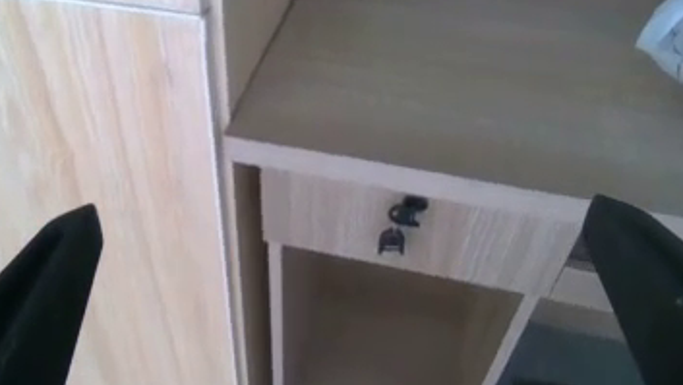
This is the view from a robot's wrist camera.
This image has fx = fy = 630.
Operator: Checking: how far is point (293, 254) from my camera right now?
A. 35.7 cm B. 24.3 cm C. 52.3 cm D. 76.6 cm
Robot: D
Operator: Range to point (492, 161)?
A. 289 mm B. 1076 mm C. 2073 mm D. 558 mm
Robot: D
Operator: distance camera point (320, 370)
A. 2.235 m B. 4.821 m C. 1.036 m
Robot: C
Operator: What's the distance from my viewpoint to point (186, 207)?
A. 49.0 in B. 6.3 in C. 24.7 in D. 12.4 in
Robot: C
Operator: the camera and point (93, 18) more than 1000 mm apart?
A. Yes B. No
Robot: B
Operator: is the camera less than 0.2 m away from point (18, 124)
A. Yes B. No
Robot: B
